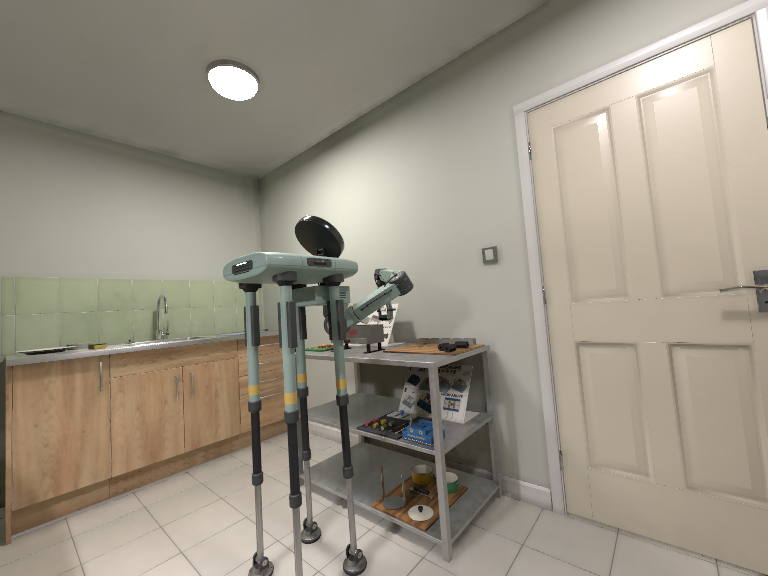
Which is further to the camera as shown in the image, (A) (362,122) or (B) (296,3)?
(A) (362,122)

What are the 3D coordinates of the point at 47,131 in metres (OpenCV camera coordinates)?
(-2.359, -1.097, 2.290)

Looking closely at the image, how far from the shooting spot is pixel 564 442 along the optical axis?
61.81 inches

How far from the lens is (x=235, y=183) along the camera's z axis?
3.288 meters

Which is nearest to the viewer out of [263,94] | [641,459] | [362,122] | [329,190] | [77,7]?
[641,459]

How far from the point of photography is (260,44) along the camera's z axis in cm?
175.9

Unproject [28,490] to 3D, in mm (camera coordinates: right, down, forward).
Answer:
(-1837, 1047, 1689)

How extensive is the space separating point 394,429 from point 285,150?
98.47 inches

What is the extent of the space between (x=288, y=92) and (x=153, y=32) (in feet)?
2.414

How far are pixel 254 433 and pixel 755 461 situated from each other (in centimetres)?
187.8

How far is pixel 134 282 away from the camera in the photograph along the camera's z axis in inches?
101.58

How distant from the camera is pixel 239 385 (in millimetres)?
2554

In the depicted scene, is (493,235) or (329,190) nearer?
(493,235)

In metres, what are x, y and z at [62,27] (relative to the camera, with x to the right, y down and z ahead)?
(-1.556, -1.260, 1.581)

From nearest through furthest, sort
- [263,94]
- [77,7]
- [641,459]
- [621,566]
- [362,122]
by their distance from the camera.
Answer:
[621,566], [641,459], [77,7], [263,94], [362,122]

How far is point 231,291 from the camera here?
3.150m

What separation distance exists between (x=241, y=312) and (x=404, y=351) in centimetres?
213.8

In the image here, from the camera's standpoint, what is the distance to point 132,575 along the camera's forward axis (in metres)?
1.366

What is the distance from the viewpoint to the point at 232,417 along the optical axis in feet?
8.170

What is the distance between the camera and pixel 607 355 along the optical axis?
4.798 feet

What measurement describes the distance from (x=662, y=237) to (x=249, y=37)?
218.6 centimetres

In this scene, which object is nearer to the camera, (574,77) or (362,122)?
(574,77)

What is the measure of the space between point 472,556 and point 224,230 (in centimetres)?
311.3
